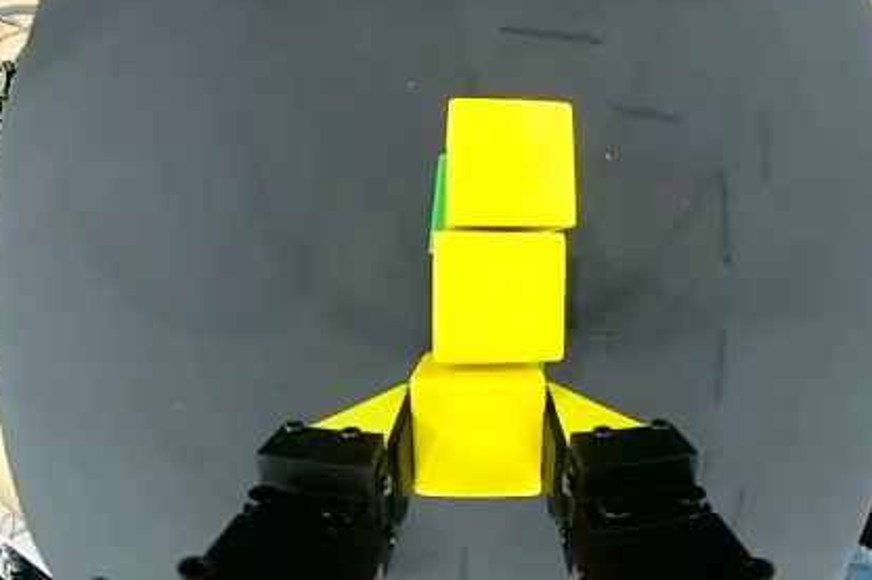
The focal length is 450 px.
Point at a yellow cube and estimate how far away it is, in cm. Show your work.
Position in the image: (510, 145)
Endpoints: (447, 164), (573, 164)
Apparent span = 573 - 447 = 126 px
Physical span ≈ 2.9 cm
Distance = focal length × physical span / apparent span = 450 × 2.9 / 126 = 10.4 cm
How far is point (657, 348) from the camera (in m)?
0.19
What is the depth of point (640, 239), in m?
0.20
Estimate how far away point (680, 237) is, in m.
0.20
